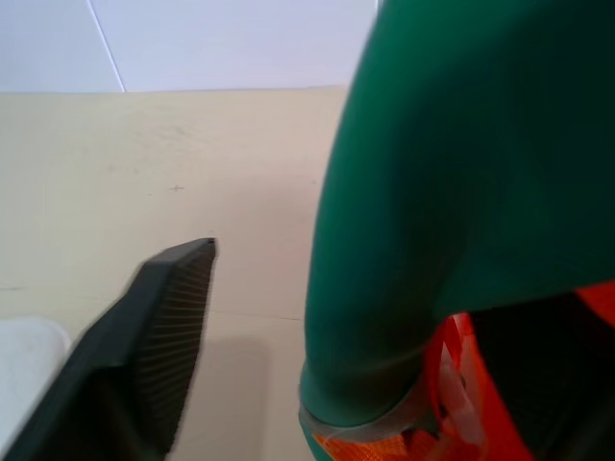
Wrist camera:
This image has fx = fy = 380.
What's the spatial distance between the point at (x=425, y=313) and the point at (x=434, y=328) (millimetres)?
Around 8 millimetres.
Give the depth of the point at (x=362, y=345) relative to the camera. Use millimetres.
Around 67 millimetres.
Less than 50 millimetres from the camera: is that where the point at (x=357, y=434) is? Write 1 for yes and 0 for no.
0
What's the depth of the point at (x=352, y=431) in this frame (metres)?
Around 0.087 metres.
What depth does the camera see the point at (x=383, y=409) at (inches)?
Around 3.3 inches.
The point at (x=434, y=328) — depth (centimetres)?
Around 7.1 centimetres.
